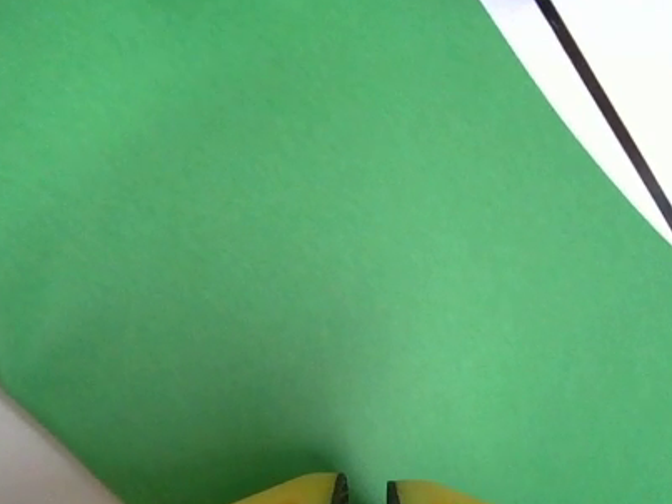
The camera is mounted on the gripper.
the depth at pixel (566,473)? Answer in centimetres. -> 11.5
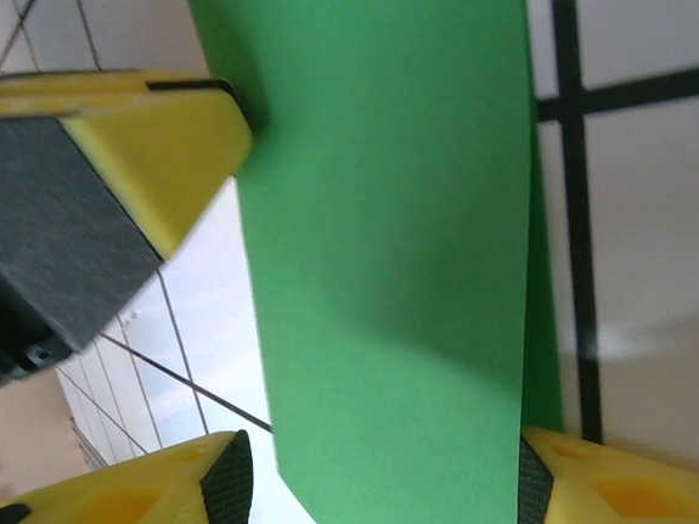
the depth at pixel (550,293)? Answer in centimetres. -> 8.4
